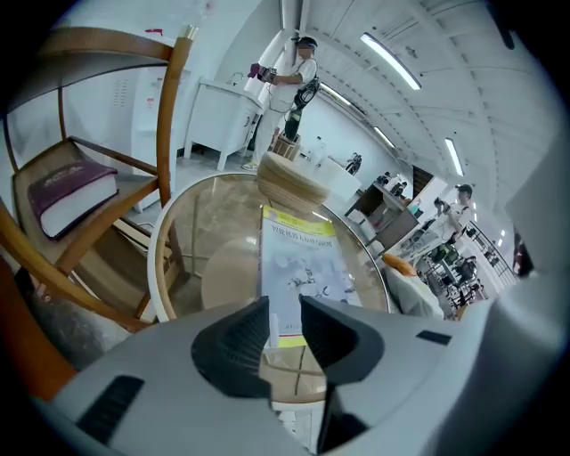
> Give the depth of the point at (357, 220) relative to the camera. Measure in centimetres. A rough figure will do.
about 246 cm
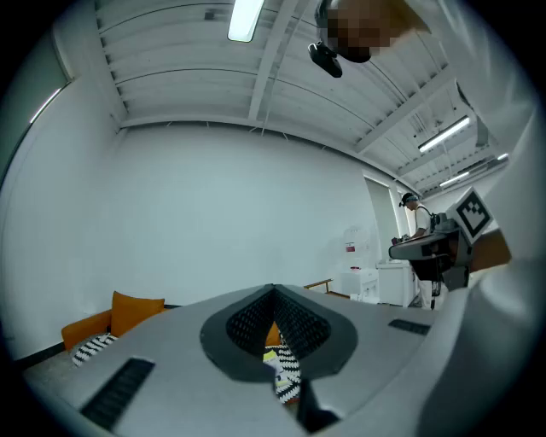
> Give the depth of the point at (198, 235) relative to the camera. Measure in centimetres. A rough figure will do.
about 111 cm
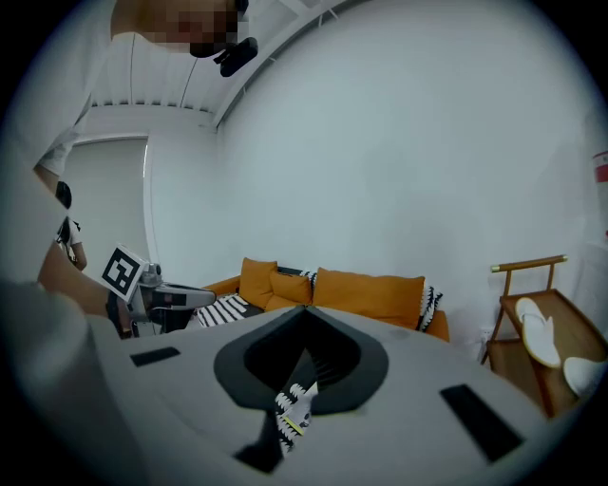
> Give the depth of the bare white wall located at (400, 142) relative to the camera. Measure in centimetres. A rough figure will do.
about 53 cm
